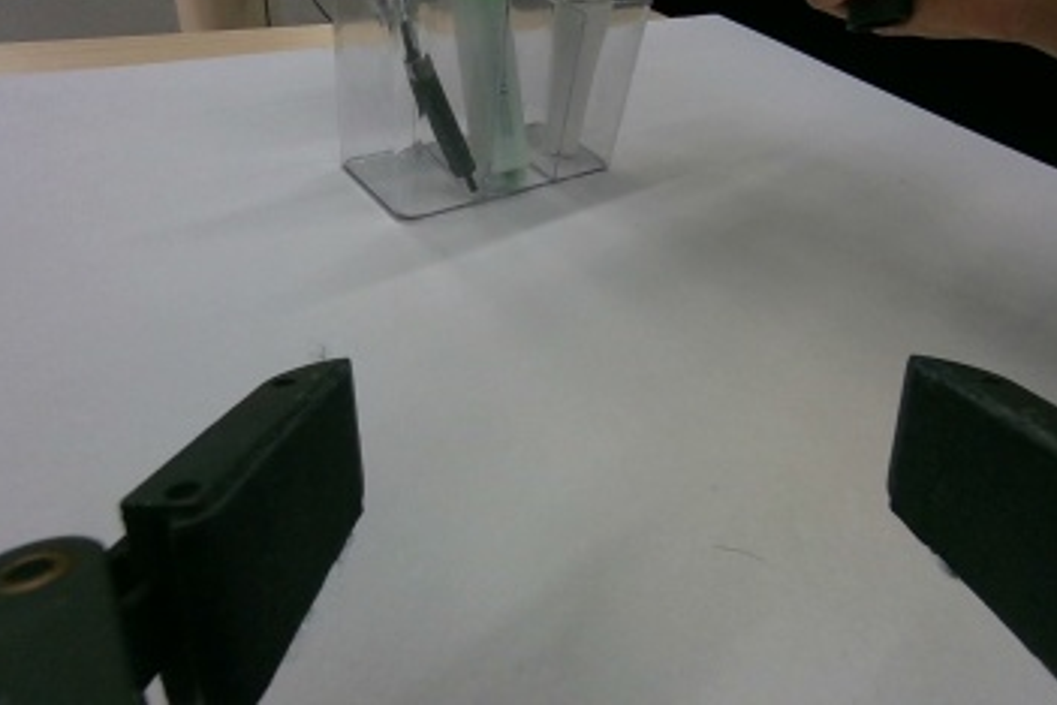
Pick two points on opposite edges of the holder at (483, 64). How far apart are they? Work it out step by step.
True size ≈ 13.3 cm
Opposite edges: (338, 100), (624, 100)
Size in pixels = 624 - 338 = 286 px
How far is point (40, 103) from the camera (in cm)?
29.3
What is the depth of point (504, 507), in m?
0.18
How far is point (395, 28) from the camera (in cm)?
23.3
